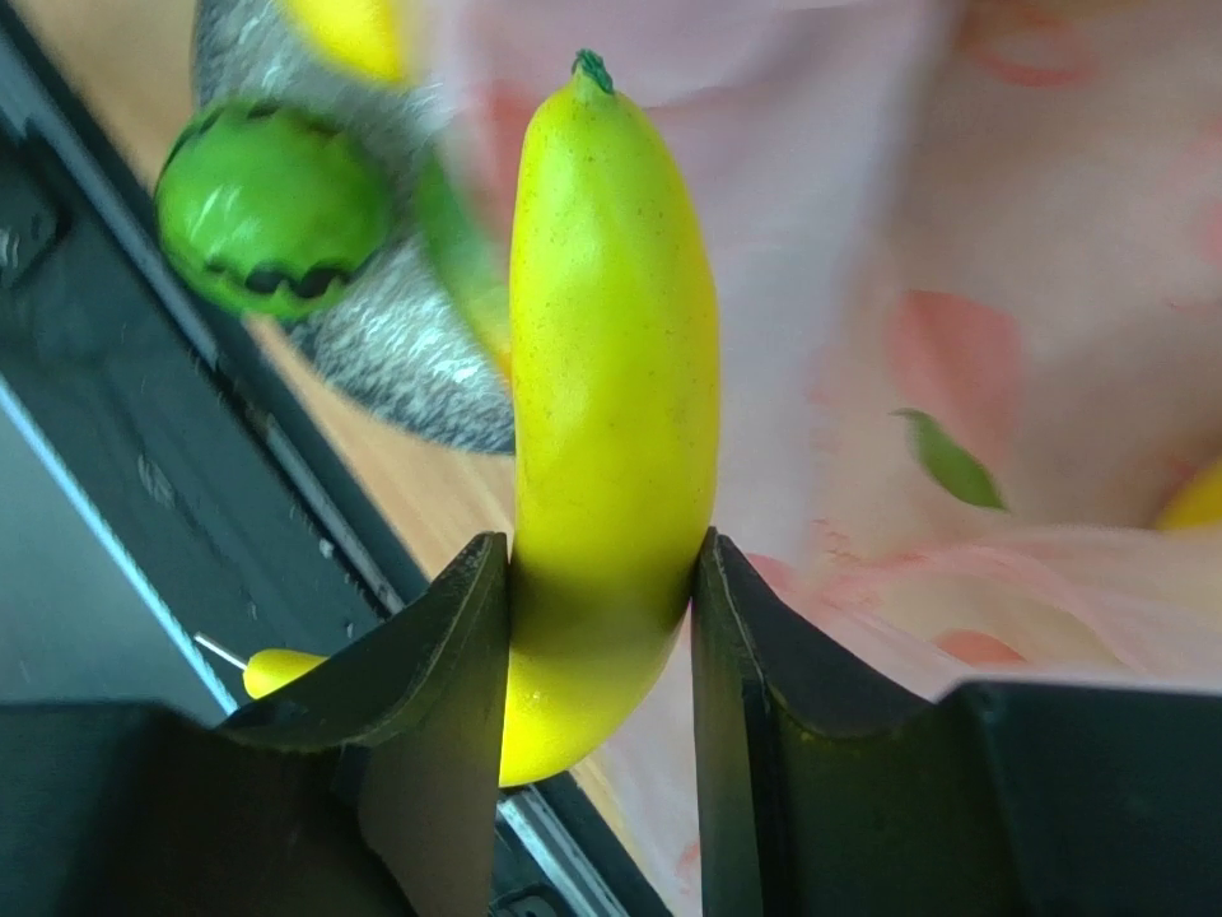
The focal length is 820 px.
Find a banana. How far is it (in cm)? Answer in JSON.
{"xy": [605, 325], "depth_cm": 11.1}
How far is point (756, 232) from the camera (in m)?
0.30
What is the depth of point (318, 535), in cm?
41.8
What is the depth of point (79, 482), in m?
0.45
